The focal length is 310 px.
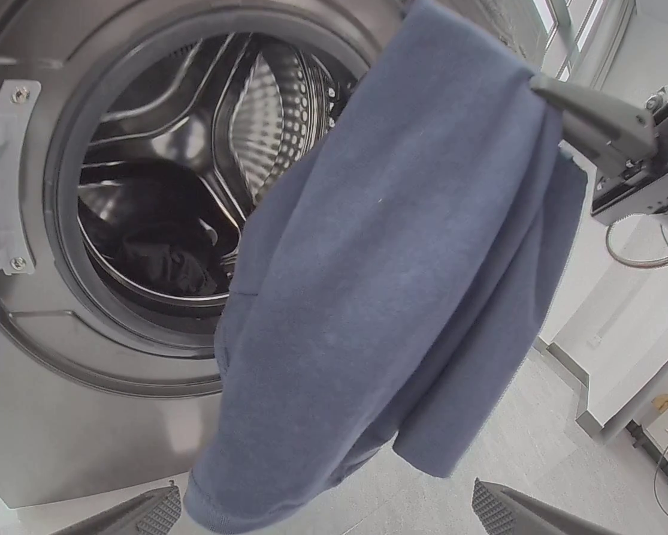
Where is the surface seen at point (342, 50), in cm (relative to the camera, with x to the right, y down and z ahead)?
(0.8, -17.2, 22.7)

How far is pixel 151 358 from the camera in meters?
0.27

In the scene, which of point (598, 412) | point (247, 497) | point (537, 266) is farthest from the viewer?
point (598, 412)

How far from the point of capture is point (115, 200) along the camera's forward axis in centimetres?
42.3

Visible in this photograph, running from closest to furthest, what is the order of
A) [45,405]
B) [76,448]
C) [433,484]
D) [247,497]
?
[247,497], [45,405], [76,448], [433,484]

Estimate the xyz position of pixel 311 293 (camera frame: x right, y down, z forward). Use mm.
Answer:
(-9, 11, 129)

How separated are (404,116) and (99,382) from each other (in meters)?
0.33

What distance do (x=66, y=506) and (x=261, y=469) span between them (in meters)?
0.45

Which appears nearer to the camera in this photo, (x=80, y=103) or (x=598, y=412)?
(x=80, y=103)

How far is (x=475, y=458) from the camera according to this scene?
77.7 cm

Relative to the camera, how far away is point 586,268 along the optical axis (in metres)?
1.83

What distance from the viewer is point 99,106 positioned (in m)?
0.15

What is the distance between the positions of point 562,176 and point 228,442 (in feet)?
0.73

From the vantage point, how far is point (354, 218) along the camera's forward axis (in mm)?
130

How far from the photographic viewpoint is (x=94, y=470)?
0.29 metres

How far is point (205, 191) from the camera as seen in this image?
508mm

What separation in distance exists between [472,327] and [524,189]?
0.08 m

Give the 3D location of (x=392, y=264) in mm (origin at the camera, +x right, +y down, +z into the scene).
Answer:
(24, -1, 126)

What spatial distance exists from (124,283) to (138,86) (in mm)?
297

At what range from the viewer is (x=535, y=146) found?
142 millimetres

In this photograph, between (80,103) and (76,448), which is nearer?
(80,103)

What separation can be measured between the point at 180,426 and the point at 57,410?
16.5 cm

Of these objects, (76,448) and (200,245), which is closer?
(76,448)
